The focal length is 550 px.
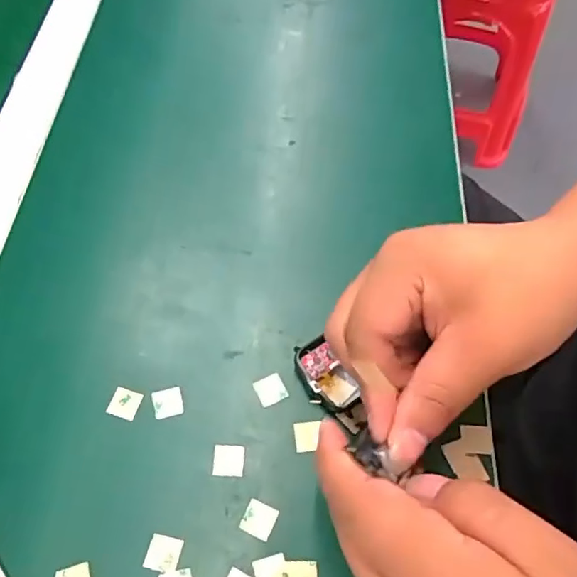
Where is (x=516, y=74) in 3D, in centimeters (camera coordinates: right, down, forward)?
(48.8, -46.2, 121.3)

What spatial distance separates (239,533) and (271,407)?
0.215 ft

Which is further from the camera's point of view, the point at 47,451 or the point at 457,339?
the point at 47,451

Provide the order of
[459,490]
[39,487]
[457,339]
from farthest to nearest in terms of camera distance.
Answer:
[39,487]
[457,339]
[459,490]

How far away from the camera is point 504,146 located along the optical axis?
1353 millimetres

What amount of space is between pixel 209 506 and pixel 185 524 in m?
0.014

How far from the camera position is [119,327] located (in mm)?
322

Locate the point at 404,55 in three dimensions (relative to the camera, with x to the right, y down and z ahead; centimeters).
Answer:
(9.9, -20.0, 48.1)

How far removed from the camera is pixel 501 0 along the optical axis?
1.110 meters

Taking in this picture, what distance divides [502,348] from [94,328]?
0.222 meters

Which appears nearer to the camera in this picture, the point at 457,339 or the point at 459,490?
the point at 459,490

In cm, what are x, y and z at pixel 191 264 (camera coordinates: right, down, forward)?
(-6.2, -1.5, 34.5)

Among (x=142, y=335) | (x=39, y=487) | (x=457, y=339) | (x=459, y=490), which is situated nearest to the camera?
(x=459, y=490)

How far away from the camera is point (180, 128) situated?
19.71 inches

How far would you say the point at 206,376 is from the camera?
30.9cm

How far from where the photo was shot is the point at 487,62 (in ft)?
5.020

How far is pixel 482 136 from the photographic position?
4.323ft

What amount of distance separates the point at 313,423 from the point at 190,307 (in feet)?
0.333

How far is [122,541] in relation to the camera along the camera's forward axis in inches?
10.34

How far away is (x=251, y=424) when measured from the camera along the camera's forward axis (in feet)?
0.969

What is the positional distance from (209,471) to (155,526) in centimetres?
3.6

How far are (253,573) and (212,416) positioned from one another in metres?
0.079
